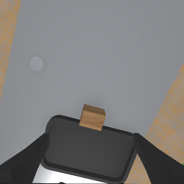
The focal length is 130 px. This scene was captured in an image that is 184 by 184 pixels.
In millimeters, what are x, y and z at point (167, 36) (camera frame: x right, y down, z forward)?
(122, -90, 221)

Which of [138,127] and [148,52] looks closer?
[148,52]

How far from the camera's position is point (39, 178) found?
28.6cm

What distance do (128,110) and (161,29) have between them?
14.5cm

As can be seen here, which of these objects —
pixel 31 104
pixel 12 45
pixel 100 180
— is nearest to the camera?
pixel 12 45

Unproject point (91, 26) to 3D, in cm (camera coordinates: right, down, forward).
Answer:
(-0.1, -10.6, 21.6)

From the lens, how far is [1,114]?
25.0 cm

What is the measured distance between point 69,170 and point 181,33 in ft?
1.050

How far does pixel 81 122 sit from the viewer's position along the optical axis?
22.0 cm

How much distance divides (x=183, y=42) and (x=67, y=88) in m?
0.208

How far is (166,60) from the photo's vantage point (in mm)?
230

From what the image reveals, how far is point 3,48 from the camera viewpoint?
8.82 inches

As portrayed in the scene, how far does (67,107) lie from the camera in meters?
0.248

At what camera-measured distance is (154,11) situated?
21.2 centimetres

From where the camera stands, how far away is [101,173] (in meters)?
0.279

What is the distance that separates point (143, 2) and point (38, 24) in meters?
0.170
